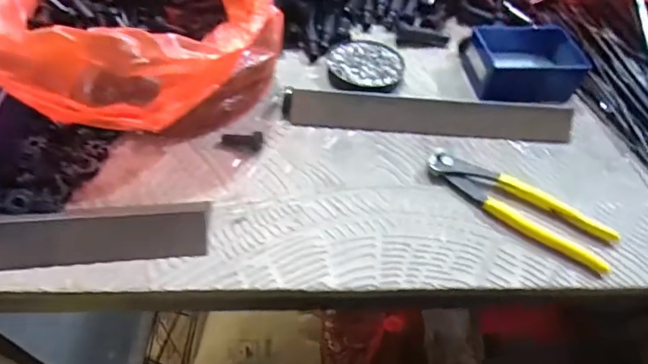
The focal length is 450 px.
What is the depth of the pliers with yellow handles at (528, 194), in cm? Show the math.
Edges: (428, 167), (609, 265)
Physical size ≈ 17.9 cm
Apparent size = √((609 - 428)² + (265 - 167)²) = 206 px
Distance = focal length · physical size / apparent size = 450 · 17.9 / 206 = 39.1 cm
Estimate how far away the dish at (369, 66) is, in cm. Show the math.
Edges: (325, 63), (405, 68)
Physical size ≈ 9.0 cm
Apparent size = √((405 - 325)² + (68 - 63)²) = 80 px
Distance = focal length · physical size / apparent size = 450 · 9.0 / 80 = 50.6 cm
